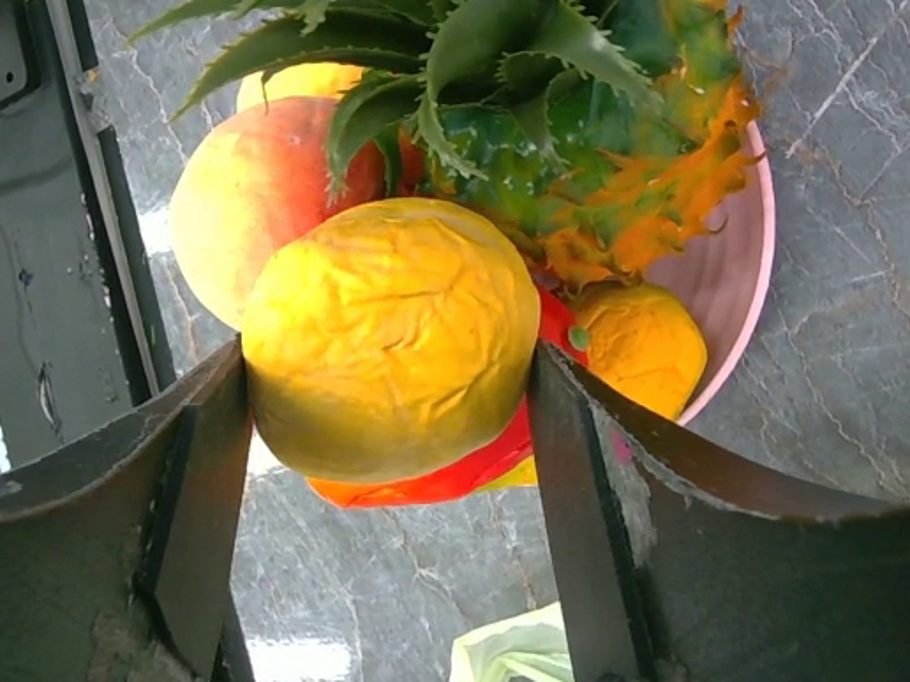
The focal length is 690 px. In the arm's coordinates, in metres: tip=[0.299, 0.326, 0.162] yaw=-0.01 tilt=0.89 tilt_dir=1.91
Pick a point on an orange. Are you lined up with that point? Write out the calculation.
Orange: pixel (390, 337)
Going straight down, the gripper lands at: (391, 361)
Offset right in the picture ≈ 0.010 m
Offset up in the picture ≈ 0.009 m
Picture right, in the arm's axes = (cos(yaw), sin(yaw)) = (cos(-0.01), sin(-0.01)) = (1.000, -0.010)
Picture up, in the arm's axes = (-sin(yaw), cos(yaw)) = (0.010, 1.000)
Move = offset right × picture right + offset up × picture up = 0.010 × (1.000, -0.010) + 0.009 × (0.010, 1.000) = (0.010, 0.009) m
Goal = tip + move = (0.299, 0.326) + (0.010, 0.009) = (0.309, 0.335) m
Distance to move = √(0.010² + 0.009²) = 0.013 m
Lined up (within 0.02 m)? 0.013 < 0.02, so yes
